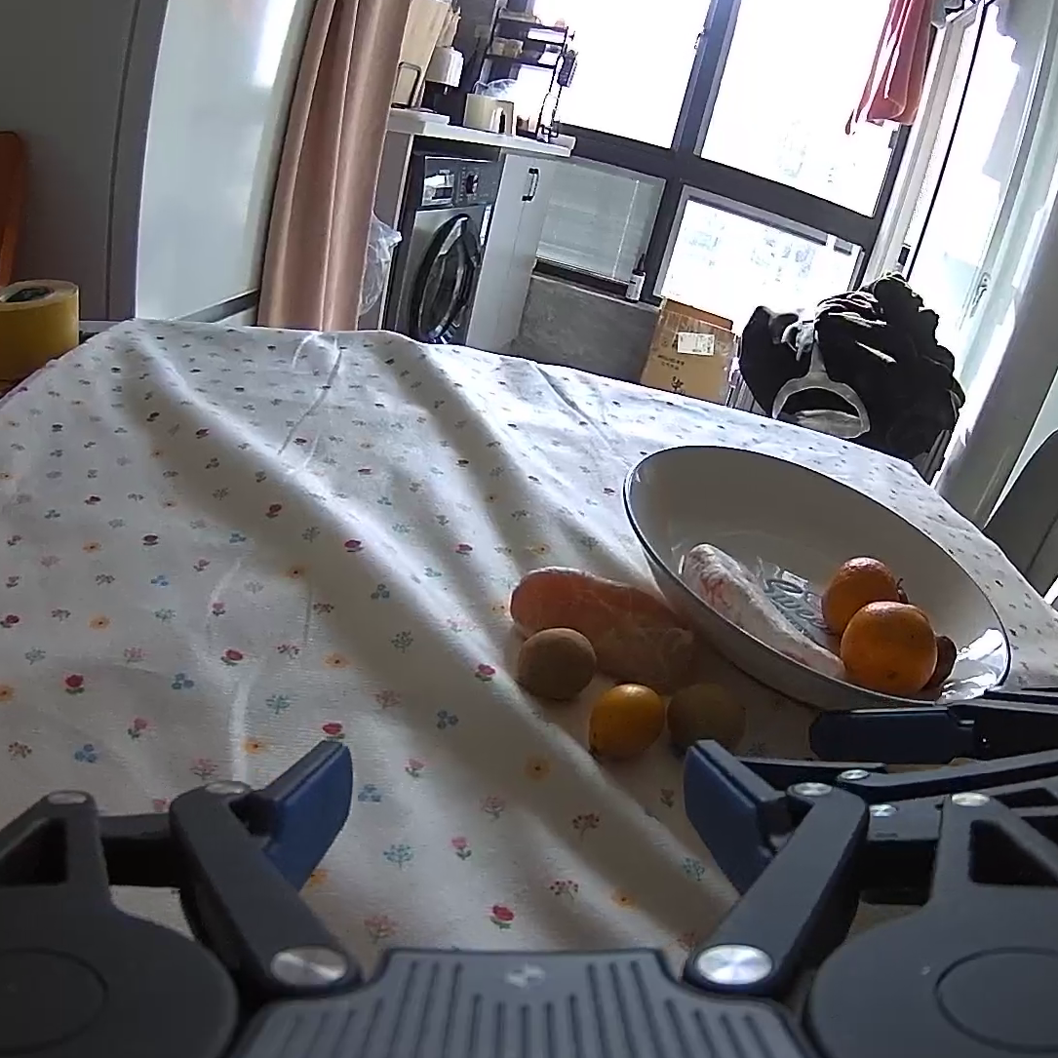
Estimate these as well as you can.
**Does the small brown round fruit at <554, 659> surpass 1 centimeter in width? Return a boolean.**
True

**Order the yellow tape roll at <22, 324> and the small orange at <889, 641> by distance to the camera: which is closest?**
The small orange

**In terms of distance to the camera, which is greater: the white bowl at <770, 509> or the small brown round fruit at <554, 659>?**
The white bowl

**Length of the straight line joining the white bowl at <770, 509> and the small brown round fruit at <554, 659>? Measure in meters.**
Approximately 0.201 meters

